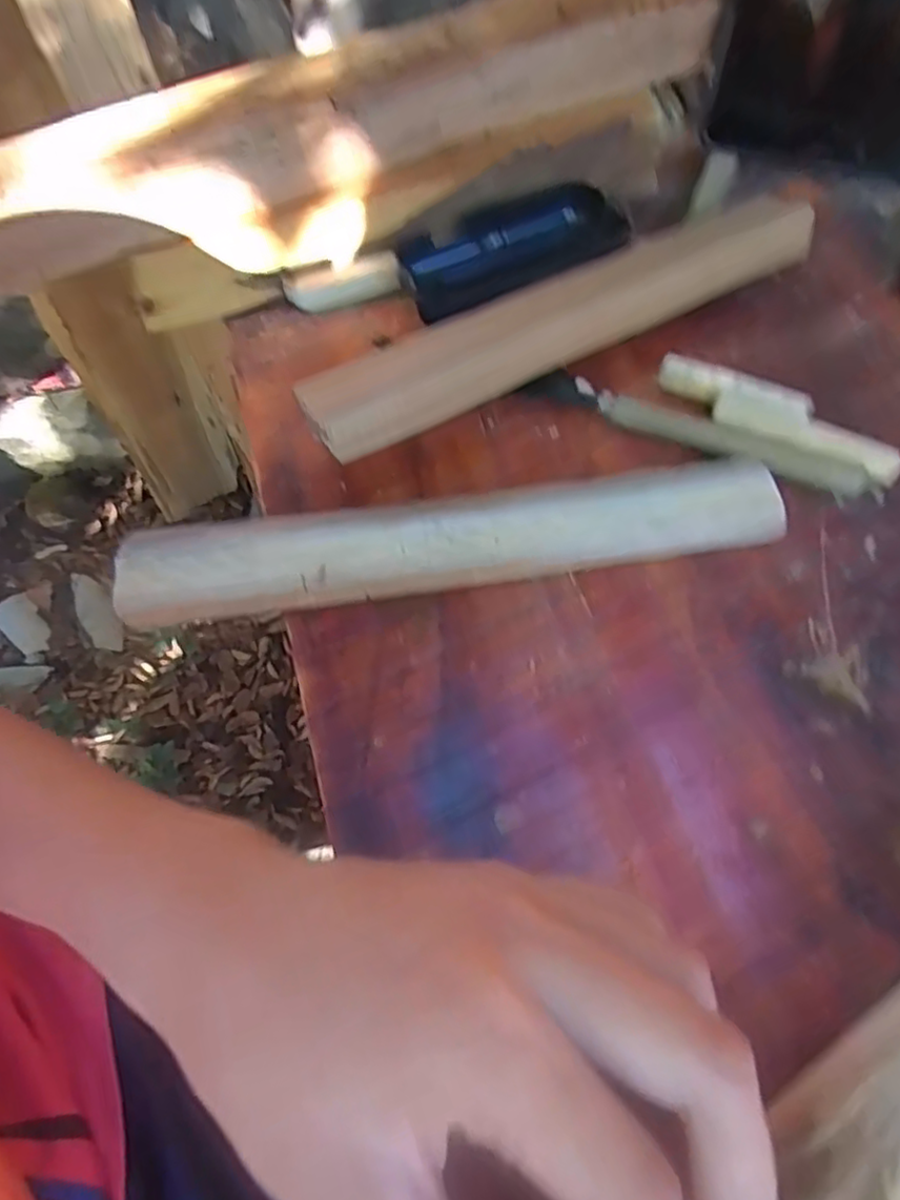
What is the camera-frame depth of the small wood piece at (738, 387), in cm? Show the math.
Edges: (658, 373), (813, 414)
True size across the line of sight ≈ 6.9 cm
Size in the image = sqrt((813 - 658)^2 + (414 - 373)^2) = 160 px
Focal length ≈ 680 px
Distance from the camera = focal length * true size / size in the image = 680 * 6.9 / 160 = 29.3 cm
